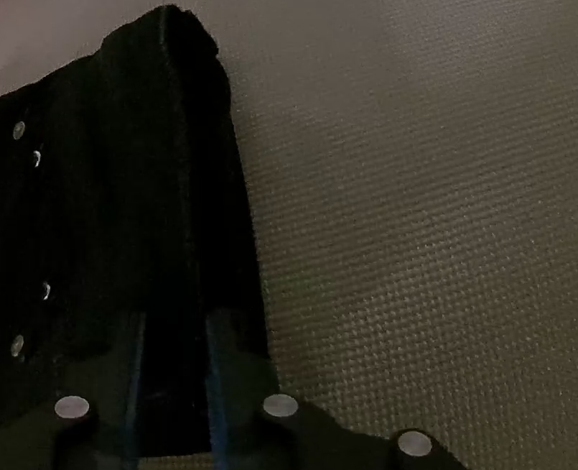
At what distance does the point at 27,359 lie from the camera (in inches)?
5.99

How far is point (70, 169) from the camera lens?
0.532ft

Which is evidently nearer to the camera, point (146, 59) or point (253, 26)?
point (146, 59)

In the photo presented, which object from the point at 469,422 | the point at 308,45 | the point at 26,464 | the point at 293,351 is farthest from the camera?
the point at 308,45

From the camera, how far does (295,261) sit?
0.179 m

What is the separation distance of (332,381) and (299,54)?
0.508 ft

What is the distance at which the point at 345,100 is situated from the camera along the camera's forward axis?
198 mm

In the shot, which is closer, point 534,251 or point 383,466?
point 383,466

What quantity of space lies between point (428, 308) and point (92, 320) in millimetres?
122

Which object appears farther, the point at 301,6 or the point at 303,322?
the point at 301,6

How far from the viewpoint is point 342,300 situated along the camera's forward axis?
170 mm

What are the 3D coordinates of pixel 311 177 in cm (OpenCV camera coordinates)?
(1.0, -2.4, 18.9)

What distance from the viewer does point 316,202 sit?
0.185 meters

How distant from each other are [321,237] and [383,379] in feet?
0.201

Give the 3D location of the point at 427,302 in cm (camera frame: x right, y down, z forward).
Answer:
(5.3, 2.5, 16.2)

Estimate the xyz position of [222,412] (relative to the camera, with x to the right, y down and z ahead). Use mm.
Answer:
(-12, 35, 81)

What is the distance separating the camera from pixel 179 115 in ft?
0.484

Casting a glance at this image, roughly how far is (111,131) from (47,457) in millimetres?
128

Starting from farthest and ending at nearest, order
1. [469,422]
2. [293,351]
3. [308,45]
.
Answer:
[308,45] → [293,351] → [469,422]

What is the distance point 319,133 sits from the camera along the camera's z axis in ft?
0.641

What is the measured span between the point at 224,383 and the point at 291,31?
0.629ft

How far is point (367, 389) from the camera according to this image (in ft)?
0.511

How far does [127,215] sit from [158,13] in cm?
8.5
